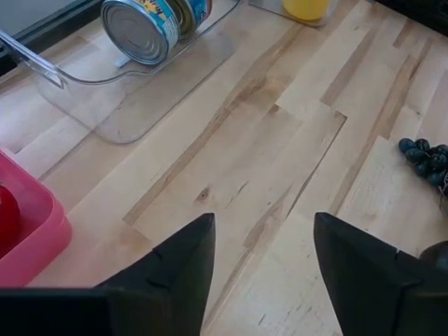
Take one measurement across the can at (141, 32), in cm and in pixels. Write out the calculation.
True size ≈ 8.7 cm
Edge pixels: (106, 32), (178, 32)
Apparent size = 178 - 106 = 72 px
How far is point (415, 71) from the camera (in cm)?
45.3
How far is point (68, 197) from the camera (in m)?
0.293
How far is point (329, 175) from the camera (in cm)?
34.5
